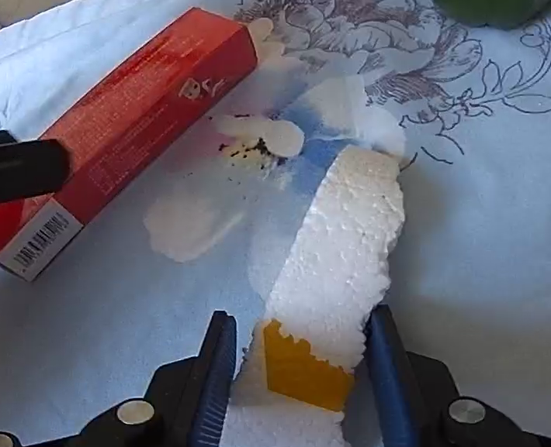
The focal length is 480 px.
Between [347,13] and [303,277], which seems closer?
[303,277]

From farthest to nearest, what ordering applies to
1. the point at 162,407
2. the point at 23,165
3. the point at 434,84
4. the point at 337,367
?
the point at 434,84, the point at 23,165, the point at 337,367, the point at 162,407

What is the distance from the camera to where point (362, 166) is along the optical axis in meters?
0.138

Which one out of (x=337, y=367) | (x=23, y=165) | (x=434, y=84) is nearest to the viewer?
(x=337, y=367)

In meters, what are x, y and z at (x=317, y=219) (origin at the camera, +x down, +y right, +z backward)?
(-0.001, 0.011, -0.128)

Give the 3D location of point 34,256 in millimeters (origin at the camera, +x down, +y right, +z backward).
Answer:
(13, -92, -166)

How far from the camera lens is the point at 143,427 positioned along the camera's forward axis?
7.7 cm

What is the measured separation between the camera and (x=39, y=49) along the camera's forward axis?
0.261m

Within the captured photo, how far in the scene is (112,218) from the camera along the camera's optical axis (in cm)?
17.8

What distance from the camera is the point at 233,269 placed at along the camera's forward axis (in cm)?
15.2

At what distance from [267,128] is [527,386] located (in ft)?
0.421

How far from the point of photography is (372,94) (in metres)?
0.172

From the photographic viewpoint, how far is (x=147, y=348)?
0.472 ft

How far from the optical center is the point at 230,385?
0.366ft

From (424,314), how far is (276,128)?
0.091 metres

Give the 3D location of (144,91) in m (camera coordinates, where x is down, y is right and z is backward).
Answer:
(-0.051, -0.051, -0.176)

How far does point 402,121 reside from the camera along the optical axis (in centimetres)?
16.1

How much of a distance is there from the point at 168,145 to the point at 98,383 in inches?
3.80

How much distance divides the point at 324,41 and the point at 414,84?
0.165 feet

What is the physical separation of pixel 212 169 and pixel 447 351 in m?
0.106

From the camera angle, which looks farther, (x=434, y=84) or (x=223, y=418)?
(x=434, y=84)

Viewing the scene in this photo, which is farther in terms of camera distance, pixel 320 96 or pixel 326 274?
pixel 320 96

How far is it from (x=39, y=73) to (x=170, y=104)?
13.3 cm
